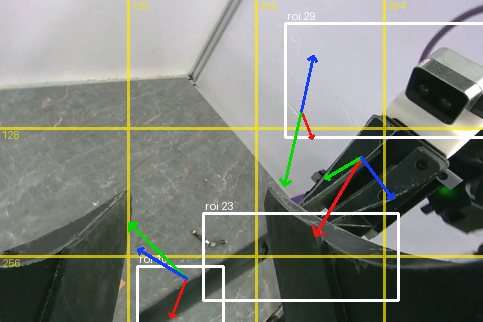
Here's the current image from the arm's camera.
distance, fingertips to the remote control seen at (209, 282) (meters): 0.077
